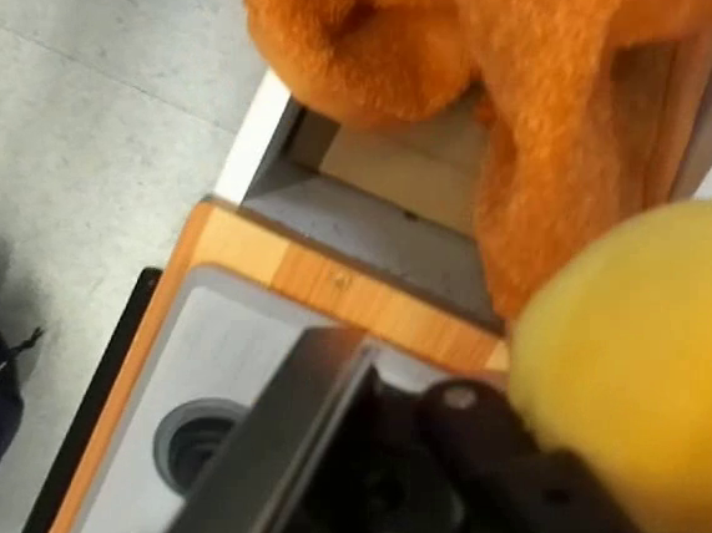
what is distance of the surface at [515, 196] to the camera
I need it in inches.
approximately 10.2 inches

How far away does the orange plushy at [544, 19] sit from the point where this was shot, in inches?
approximately 8.8 inches

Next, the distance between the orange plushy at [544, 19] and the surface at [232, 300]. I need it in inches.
approximately 7.0 inches

